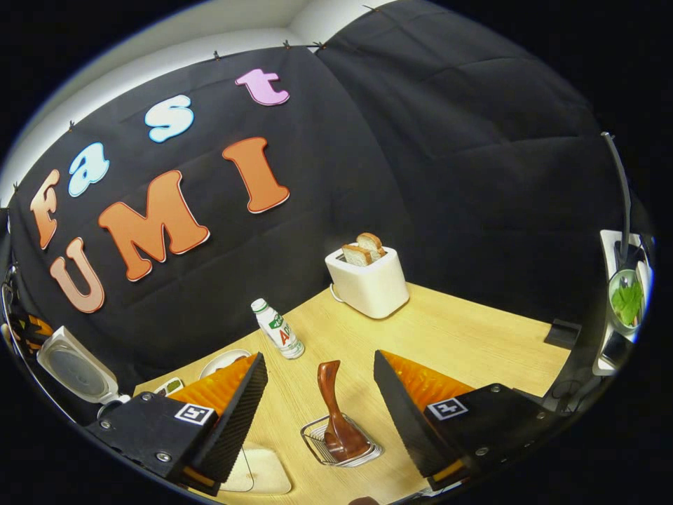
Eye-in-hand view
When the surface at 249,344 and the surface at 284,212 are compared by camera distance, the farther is the surface at 284,212.
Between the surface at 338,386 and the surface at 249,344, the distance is 37.9 cm.
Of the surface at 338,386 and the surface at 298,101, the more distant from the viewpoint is the surface at 298,101.
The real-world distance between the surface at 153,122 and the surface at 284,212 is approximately 68.1 cm.
